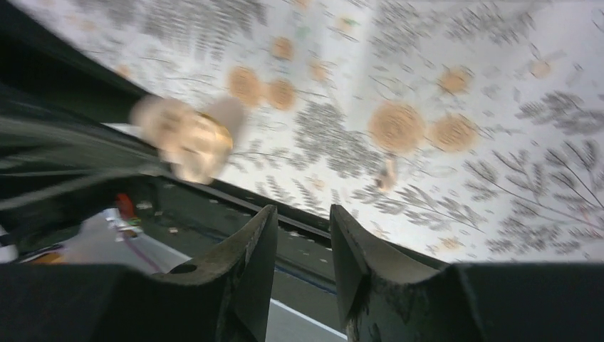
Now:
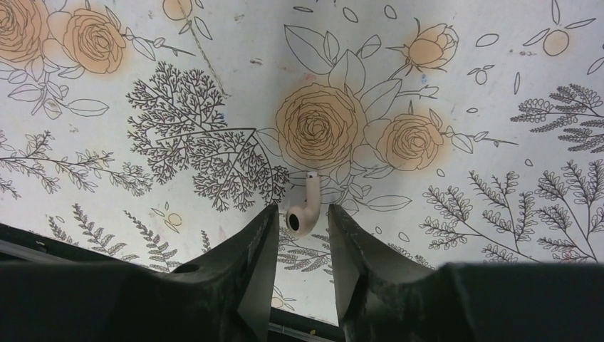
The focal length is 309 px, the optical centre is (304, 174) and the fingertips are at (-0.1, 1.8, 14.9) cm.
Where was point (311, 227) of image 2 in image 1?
[392, 187]
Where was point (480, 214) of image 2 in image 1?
[505, 178]
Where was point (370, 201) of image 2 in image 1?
[429, 171]
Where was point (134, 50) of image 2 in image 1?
[298, 97]
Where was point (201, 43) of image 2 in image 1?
[330, 90]
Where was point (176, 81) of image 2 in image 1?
[318, 110]
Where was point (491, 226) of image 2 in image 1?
[515, 186]
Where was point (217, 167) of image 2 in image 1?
[340, 154]
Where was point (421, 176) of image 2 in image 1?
[460, 154]
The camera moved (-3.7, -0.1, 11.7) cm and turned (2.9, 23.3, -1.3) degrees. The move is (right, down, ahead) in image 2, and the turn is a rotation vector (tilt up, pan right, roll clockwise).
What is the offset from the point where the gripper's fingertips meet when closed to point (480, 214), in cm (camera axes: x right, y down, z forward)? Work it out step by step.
Same point in image 1: (505, 178)
Lens distortion: small
With the camera's turn undone = (505, 178) rotated by (-2.9, -23.3, 1.3) degrees = (357, 195)
Parallax in x = 357 - 480 = -123 px
Pixels from centre = 357 - 304 = 53 px
Depth = (focal length * move right - pixels from centre * move ahead) / parallax = (309 * (-3.7) - 53 * 11.7) / (-123) = (-1143.3 - 620.1) / (-123) = -1763.4 / (-123) = 14.3 cm
Right of the camera = (x - centre x) * depth / focal length = (480 - 304) * 14.3 / 309 = 8.1 cm
Down from the camera = (y - centre y) * depth / focal length = (214 - 174) * 14.3 / 309 = 1.9 cm
From the fingertips = (right, down, depth) - fingertips = (8.1, 1.9, 14.3) - (-0.1, 1.8, 14.9) = (8.2, 0.1, -0.6) cm
Between the fingers? no
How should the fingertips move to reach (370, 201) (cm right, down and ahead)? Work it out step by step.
Same point in image 1: (429, 171)
Lens distortion: small
With the camera's turn undone = (429, 171) rotated by (-2.9, -23.3, 1.3) degrees = (297, 188)
Parallax in x = 297 - 370 = -73 px
Pixels from centre = 297 - 304 = -7 px
Depth = (focal length * move right - pixels from centre * move ahead) / parallax = (309 * (-3.7) - (-7) * 11.7) / (-73) = (-1143.3 - (-81.9)) / (-73) = -1061.4 / (-73) = 14.5 cm
Right of the camera = (x - centre x) * depth / focal length = (370 - 304) * 14.5 / 309 = 3.1 cm
Down from the camera = (y - centre y) * depth / focal length = (201 - 174) * 14.5 / 309 = 1.3 cm
From the fingertips = (right, down, depth) - fingertips = (3.1, 1.3, 14.5) - (-0.1, 1.8, 14.9) = (3.2, -0.5, -0.4) cm
Between the fingers? maybe
